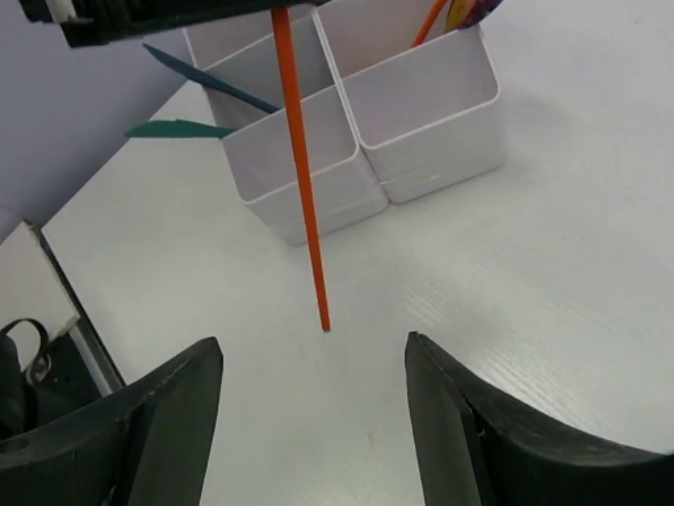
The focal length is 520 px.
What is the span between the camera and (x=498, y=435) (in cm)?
7.6

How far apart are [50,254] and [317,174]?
0.35m

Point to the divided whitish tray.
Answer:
(434, 120)

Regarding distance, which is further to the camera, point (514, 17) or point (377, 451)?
point (514, 17)

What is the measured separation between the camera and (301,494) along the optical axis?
325 mm

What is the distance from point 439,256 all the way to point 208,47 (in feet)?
0.74

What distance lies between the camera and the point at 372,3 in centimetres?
36.0

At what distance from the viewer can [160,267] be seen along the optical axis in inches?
18.47

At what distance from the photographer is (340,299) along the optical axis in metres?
0.38

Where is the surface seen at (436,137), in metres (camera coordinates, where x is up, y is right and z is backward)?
(0.074, 0.064, -0.340)

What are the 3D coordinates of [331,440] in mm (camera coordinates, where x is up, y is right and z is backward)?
(-123, -4, -334)

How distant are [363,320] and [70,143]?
41.8cm

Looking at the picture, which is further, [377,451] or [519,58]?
[519,58]

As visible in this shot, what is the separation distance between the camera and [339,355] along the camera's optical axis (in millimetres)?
361

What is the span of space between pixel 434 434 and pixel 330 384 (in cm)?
25.1

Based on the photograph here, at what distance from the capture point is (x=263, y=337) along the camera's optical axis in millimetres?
392

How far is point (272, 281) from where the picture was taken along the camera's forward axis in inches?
16.25

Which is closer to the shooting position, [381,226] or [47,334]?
[381,226]
